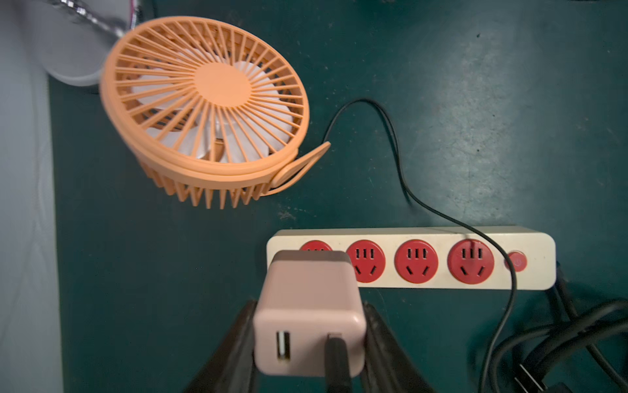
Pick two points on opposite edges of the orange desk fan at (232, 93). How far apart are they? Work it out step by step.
True span ~ 12.5 cm
Edges: (136, 156), (285, 60)
Span in pixels = sqrt((285 - 136)**2 + (156 - 60)**2) = 177 px
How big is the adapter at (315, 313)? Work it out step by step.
True span ~ 3.7 cm
Edges: (255, 312), (364, 314)
Span in pixels = sqrt((364 - 255)**2 + (314 - 312)**2) = 109 px
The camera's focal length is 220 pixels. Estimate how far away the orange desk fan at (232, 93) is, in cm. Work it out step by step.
Distance = focal length * true span / span in pixels = 220 * 12.5 / 177 = 15.5 cm
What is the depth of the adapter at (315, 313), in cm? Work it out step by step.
Distance = focal length * true span / span in pixels = 220 * 3.7 / 109 = 7.5 cm
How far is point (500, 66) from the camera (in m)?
0.212
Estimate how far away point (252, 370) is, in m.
0.084
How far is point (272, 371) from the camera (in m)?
0.076
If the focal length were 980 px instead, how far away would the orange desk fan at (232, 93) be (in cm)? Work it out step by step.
Distance = focal length * true span / span in pixels = 980 * 12.5 / 177 = 69.2 cm
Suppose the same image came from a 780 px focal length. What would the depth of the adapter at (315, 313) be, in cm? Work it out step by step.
Distance = focal length * true span / span in pixels = 780 * 3.7 / 109 = 26.5 cm
